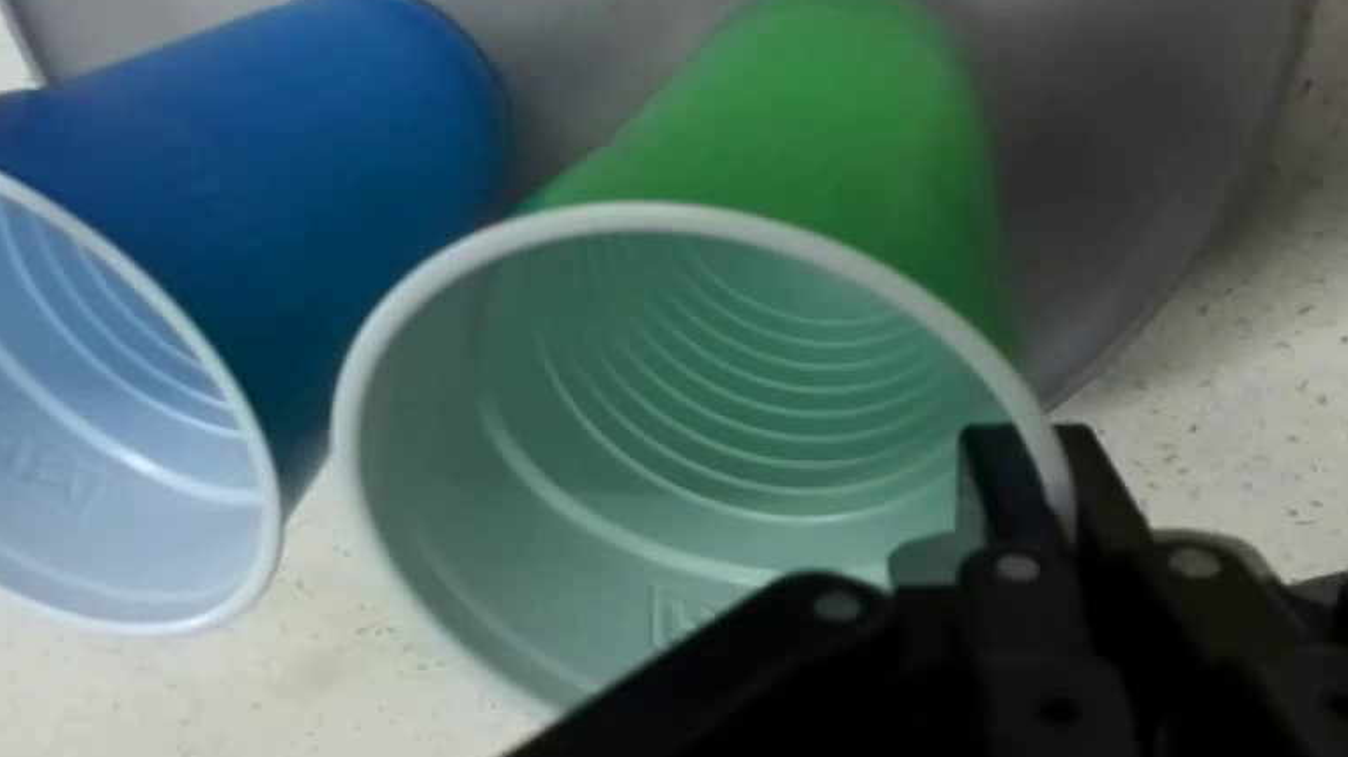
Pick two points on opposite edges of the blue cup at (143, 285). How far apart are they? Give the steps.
True size ≈ 8.7 cm
Endpoints: (84, 76), (236, 610)
Size in pixels = √((236 − 84)² + (610 − 76)²) = 555 px
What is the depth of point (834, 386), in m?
0.225
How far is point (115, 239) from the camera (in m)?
0.171
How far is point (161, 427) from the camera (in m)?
0.249
